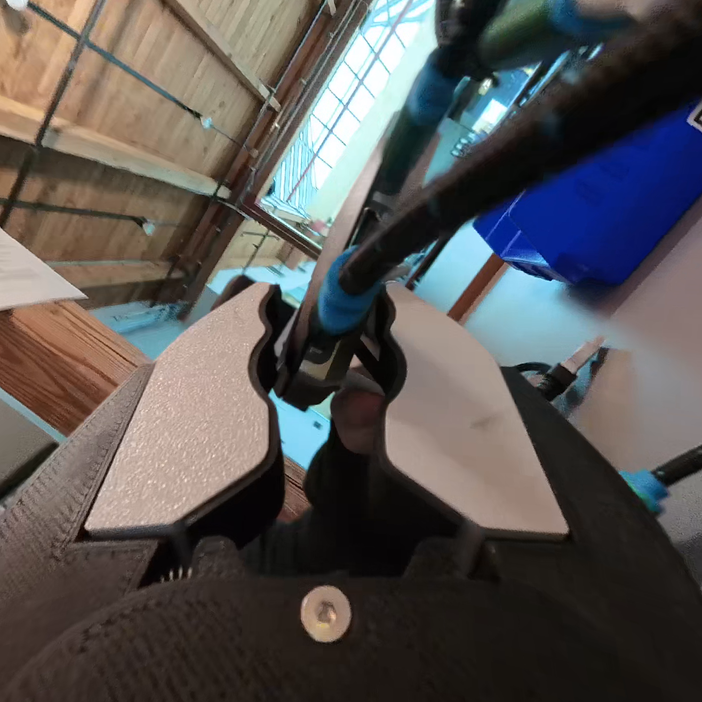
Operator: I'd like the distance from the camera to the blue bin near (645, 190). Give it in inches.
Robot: 12.4
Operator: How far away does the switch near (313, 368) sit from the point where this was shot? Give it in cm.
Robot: 11.8
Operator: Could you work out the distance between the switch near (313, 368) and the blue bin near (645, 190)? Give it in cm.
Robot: 31.9
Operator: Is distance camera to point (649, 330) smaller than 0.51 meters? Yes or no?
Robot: yes
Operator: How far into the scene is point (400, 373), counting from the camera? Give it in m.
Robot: 0.094
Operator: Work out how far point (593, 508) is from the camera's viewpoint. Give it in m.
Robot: 0.070
